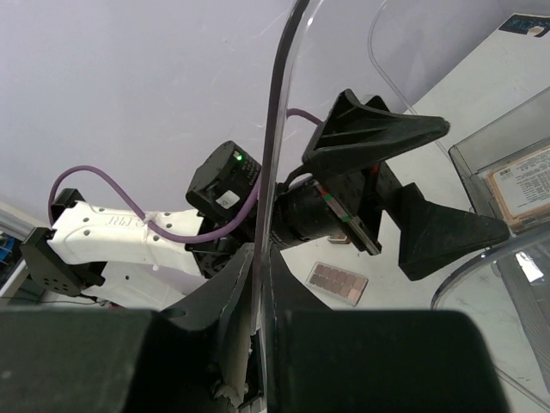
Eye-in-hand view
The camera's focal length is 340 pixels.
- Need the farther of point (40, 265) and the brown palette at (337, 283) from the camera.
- the brown palette at (337, 283)
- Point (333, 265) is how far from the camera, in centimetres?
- around 62.8 centimetres
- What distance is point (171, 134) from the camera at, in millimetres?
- around 709 millimetres
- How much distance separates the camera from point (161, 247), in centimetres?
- around 36.4 centimetres
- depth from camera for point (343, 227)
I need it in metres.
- around 0.260 metres
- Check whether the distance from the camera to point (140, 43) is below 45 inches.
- yep
